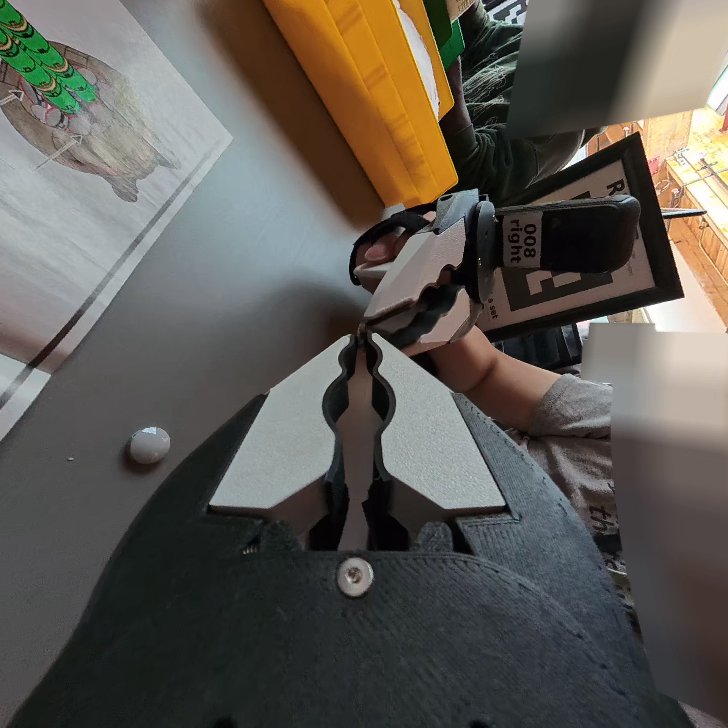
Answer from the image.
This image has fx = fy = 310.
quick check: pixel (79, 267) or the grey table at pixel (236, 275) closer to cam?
Pixel (79, 267).

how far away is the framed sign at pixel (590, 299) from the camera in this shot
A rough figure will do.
50 cm.

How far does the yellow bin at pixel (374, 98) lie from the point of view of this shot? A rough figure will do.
32 cm.

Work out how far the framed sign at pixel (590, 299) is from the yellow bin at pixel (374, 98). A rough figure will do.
43 cm.

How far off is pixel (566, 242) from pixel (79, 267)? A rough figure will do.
27 cm.

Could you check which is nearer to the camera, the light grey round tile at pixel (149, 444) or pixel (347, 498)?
The light grey round tile at pixel (149, 444).

